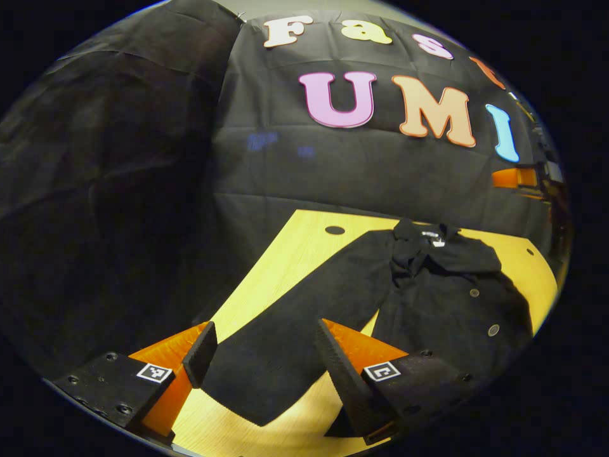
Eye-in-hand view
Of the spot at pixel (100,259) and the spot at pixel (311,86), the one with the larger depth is the spot at pixel (311,86).
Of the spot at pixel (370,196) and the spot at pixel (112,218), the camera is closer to the spot at pixel (112,218).
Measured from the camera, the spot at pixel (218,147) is 733 mm away.
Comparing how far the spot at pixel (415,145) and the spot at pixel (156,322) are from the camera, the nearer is the spot at pixel (156,322).
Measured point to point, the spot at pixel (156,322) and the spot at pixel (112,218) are 372 mm apart.
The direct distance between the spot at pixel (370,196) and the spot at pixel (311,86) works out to 544 mm.
